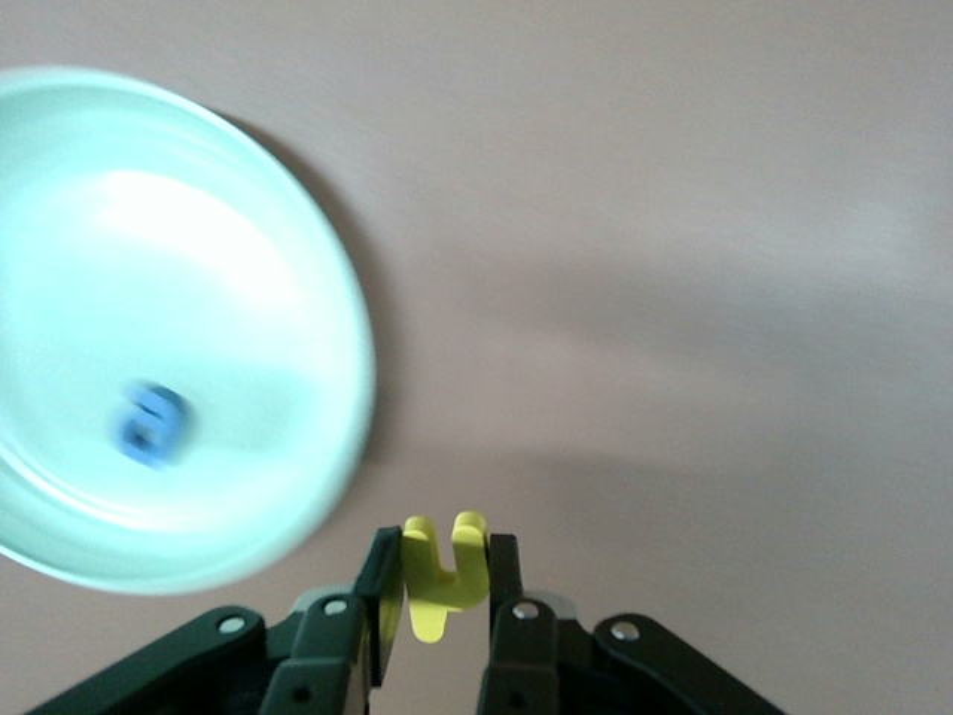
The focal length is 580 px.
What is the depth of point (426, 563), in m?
0.15
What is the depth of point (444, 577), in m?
0.15
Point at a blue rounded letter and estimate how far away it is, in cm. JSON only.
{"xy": [151, 423], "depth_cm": 24.1}
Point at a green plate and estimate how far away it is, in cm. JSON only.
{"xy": [224, 298], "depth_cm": 23.3}
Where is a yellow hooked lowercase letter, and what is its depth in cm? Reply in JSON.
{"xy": [432, 574], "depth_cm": 14.9}
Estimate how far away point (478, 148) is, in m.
0.22
